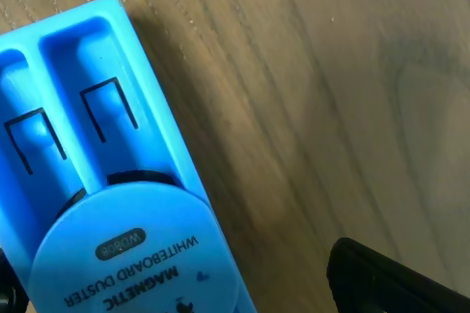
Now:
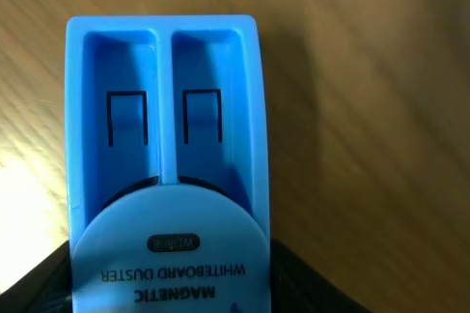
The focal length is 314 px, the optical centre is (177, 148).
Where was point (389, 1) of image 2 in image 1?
[354, 50]
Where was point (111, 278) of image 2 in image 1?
moved
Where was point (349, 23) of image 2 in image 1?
[317, 61]
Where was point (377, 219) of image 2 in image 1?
[304, 258]
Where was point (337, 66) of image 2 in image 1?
[299, 100]
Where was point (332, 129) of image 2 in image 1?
[282, 163]
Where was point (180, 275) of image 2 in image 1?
moved
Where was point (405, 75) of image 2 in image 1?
[353, 124]
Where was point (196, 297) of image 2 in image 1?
moved
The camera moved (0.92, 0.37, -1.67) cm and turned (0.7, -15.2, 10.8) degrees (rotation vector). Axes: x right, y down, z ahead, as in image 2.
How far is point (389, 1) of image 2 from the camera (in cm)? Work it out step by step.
Match in image 1: (354, 50)
Lens distortion: small
With the camera's turn undone = (354, 50) rotated by (-0.7, 15.2, -10.8) degrees = (456, -13)
Parallax in x = 456 − 389 = 67 px
Pixels from centre = 456 − 177 = 279 px
Depth = (focal length × move right − pixels from centre × move ahead) / parallax = (314 × 0.92 − 279 × (-1.67)) / 67 = (288.88 − (-465.93)) / 67 = 754.81 / 67 = 11.3 cm
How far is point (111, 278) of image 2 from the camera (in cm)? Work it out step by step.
Match in image 1: it moved, so can't triangulate
Depth ≈ 7.5 cm
